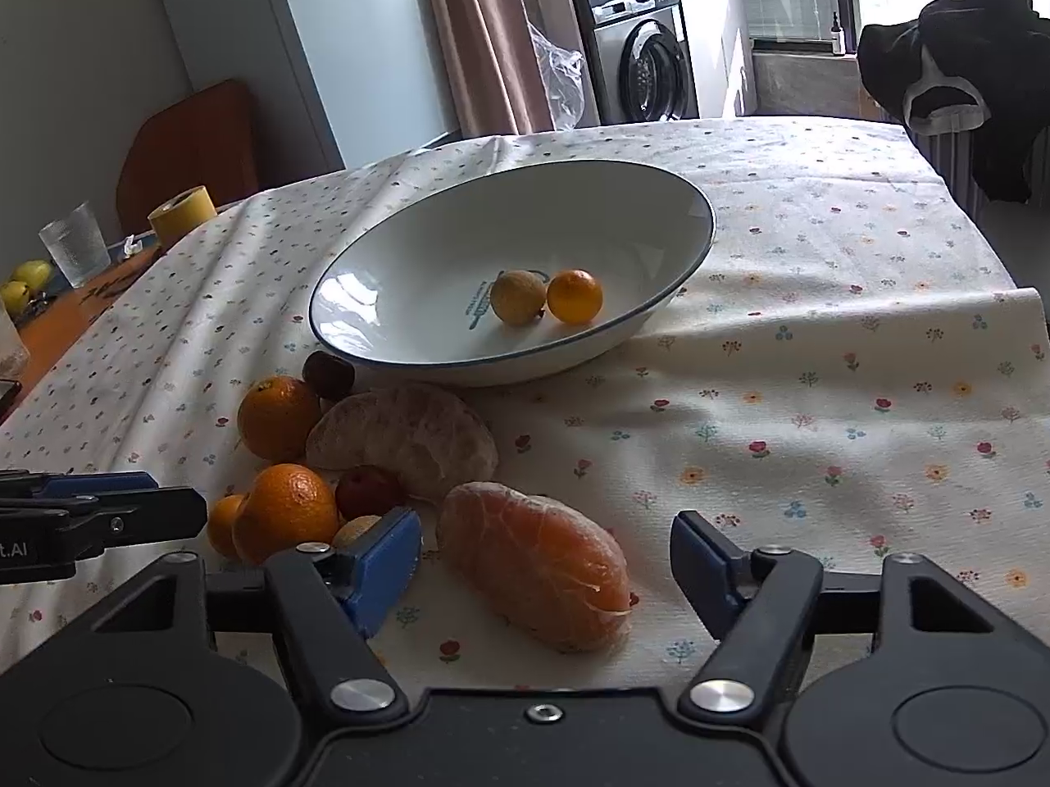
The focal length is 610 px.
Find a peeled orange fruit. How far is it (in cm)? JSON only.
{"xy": [535, 564], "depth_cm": 17.2}
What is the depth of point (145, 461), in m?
0.285
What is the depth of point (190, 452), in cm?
28.3
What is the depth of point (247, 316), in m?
0.392
